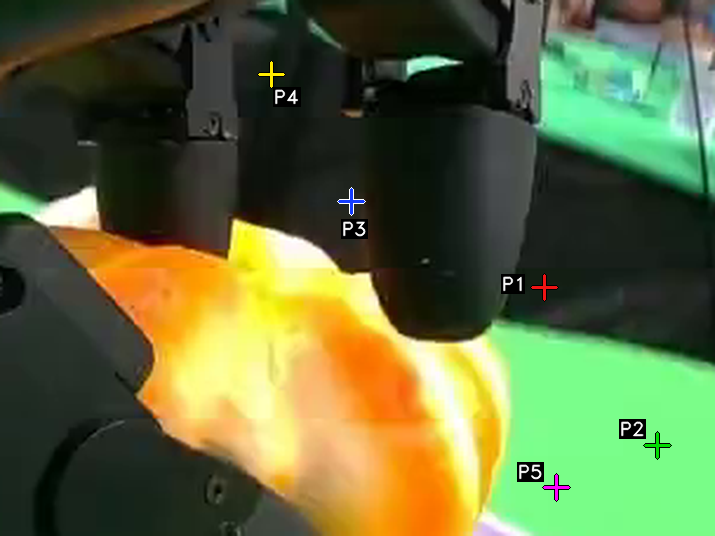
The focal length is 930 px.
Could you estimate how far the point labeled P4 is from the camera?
0.865m.
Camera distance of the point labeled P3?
0.893m.
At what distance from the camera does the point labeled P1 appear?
0.886m.
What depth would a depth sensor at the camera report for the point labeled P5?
0.378m.
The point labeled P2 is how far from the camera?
0.435m.
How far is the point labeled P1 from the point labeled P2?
0.457m.
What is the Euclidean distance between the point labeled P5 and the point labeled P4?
0.580m.
